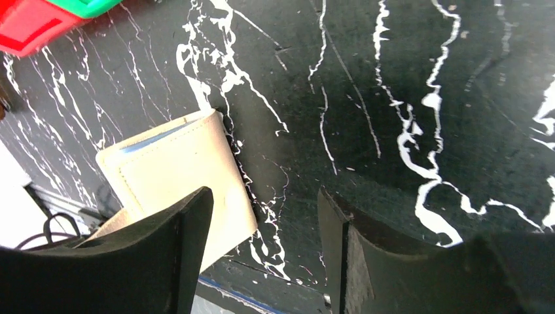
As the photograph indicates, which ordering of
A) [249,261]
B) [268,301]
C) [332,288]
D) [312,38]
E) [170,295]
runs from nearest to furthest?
[170,295] < [332,288] < [312,38] < [249,261] < [268,301]

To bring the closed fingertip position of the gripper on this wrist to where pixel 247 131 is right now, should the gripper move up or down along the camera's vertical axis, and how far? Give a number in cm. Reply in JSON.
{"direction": "up", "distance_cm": 3.7}

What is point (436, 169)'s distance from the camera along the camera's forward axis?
13.9 centimetres

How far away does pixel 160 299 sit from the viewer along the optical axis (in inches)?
3.11

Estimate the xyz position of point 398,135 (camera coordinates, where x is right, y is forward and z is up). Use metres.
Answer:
(0.060, 0.140, 0.012)

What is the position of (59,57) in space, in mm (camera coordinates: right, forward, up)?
(-206, 265, 97)

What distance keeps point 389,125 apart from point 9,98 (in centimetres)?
49.9

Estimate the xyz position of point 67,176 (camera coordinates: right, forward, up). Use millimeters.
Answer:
(-334, 446, -27)

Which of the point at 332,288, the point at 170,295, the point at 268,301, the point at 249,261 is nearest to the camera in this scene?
the point at 170,295

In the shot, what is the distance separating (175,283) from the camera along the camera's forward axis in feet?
0.297

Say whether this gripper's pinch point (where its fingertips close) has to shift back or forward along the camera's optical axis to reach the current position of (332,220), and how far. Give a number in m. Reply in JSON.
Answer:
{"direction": "back", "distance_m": 0.044}

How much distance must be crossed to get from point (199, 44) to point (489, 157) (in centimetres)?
16.5

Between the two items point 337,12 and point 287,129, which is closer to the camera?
point 337,12

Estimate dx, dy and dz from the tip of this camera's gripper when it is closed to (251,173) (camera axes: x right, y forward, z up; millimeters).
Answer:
(-12, 62, 8)

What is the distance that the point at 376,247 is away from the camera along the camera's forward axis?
67 millimetres

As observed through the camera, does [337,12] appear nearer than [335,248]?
No

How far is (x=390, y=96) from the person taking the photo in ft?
0.434

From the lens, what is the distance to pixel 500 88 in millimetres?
110

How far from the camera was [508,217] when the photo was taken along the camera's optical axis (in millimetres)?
134

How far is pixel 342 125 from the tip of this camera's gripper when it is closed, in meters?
0.056

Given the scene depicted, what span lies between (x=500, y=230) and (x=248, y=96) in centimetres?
15.3

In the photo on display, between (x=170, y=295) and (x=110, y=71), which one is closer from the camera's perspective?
(x=170, y=295)

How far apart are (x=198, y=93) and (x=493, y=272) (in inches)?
7.52

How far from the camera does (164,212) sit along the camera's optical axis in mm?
103

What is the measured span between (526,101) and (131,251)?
5.63 inches

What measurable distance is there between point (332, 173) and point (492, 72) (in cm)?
9.2

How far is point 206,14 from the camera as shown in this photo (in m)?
0.160
